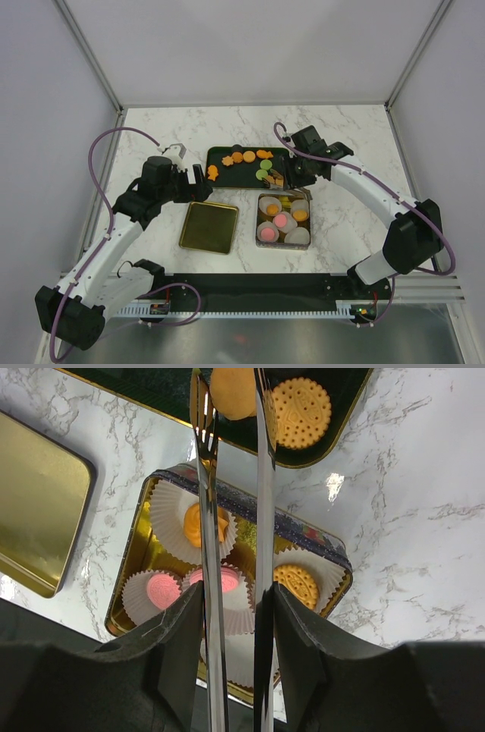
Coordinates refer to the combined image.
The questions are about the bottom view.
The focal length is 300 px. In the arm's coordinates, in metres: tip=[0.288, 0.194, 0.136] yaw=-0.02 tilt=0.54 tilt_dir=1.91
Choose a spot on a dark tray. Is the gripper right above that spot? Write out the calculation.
Dark tray: at (348, 390)
Going straight down, the gripper lands at: (267, 524)
Offset right in the picture ~ 0.055 m
Offset up in the picture ~ 0.104 m
Picture right, in the arm's axes = (cos(yaw), sin(yaw)) = (cos(-0.02), sin(-0.02)) = (1.000, -0.020)
Picture up, in the arm's axes = (-sin(yaw), cos(yaw)) = (0.020, 1.000)
Move = offset right * picture right + offset up * picture up = 0.055 * (1.000, -0.020) + 0.104 * (0.020, 1.000) = (0.057, 0.103) m
Target = tip + move = (0.288, 0.194) + (0.057, 0.103) = (0.345, 0.297) m
Length of the move = sqrt(0.057**2 + 0.103**2) = 0.118 m
Lined up (within 0.02 m)? 0.118 >= 0.02, so no
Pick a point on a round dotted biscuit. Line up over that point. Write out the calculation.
Round dotted biscuit: at (301, 412)
Going straight down, the gripper lands at: (267, 524)
Offset right in the picture ~ 0.024 m
Offset up in the picture ~ 0.090 m
Picture right, in the arm's axes = (cos(yaw), sin(yaw)) = (cos(-0.02), sin(-0.02)) = (1.000, -0.020)
Picture up, in the arm's axes = (-sin(yaw), cos(yaw)) = (0.020, 1.000)
Move = offset right * picture right + offset up * picture up = 0.024 * (1.000, -0.020) + 0.090 * (0.020, 1.000) = (0.026, 0.090) m
Target = tip + move = (0.288, 0.194) + (0.026, 0.090) = (0.314, 0.284) m
Length of the move = sqrt(0.026**2 + 0.090**2) = 0.094 m
Already lined up (within 0.02 m)? 0.094 >= 0.02, so no
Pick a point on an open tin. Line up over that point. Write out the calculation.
Open tin: at (322, 544)
Going straight down, the gripper lands at: (267, 524)
Offset right in the picture ~ 0.046 m
Offset up in the picture ~ -0.002 m
Picture right, in the arm's axes = (cos(yaw), sin(yaw)) = (cos(-0.02), sin(-0.02)) = (1.000, -0.020)
Picture up, in the arm's axes = (-sin(yaw), cos(yaw)) = (0.020, 1.000)
Move = offset right * picture right + offset up * picture up = 0.046 * (1.000, -0.020) + (-0.002) * (0.020, 1.000) = (0.046, -0.003) m
Target = tip + move = (0.288, 0.194) + (0.046, -0.003) = (0.334, 0.191) m
Length of the move = sqrt(0.046**2 + (-0.003)**2) = 0.046 m
Already lined up (within 0.02 m)? 0.046 >= 0.02, so no
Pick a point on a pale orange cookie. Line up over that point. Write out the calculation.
Pale orange cookie: at (231, 390)
Going straight down, the gripper lands at: (267, 524)
Offset right in the picture ~ -0.025 m
Offset up in the picture ~ 0.105 m
Picture right, in the arm's axes = (cos(yaw), sin(yaw)) = (cos(-0.02), sin(-0.02)) = (1.000, -0.020)
Picture up, in the arm's axes = (-sin(yaw), cos(yaw)) = (0.020, 1.000)
Move = offset right * picture right + offset up * picture up = -0.025 * (1.000, -0.020) + 0.105 * (0.020, 1.000) = (-0.023, 0.105) m
Target = tip + move = (0.288, 0.194) + (-0.023, 0.105) = (0.265, 0.299) m
Length of the move = sqrt((-0.023)**2 + 0.105**2) = 0.107 m
Already lined up (within 0.02 m)? 0.107 >= 0.02, so no
